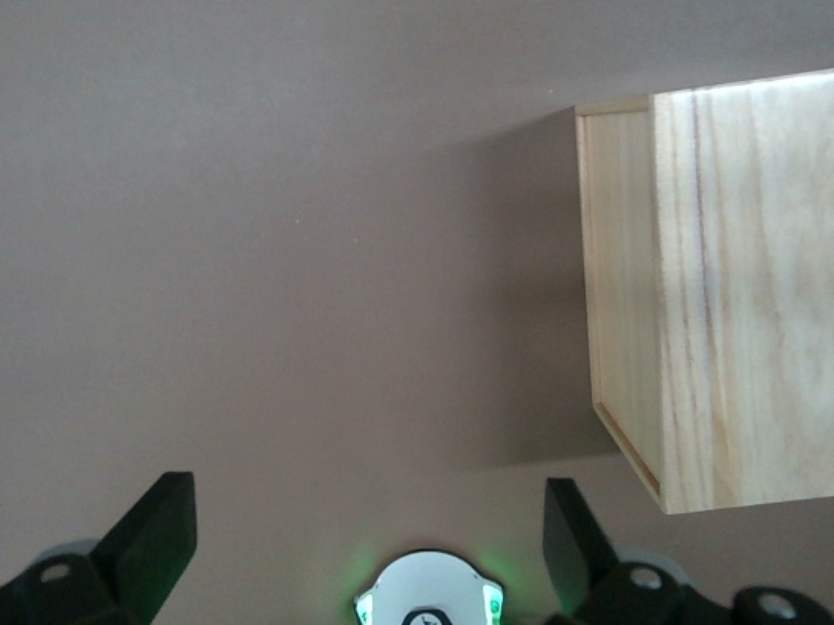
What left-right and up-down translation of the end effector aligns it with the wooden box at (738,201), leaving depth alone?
9.9in right, then 4.0in up.
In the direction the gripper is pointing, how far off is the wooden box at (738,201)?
Approx. 10.9in.
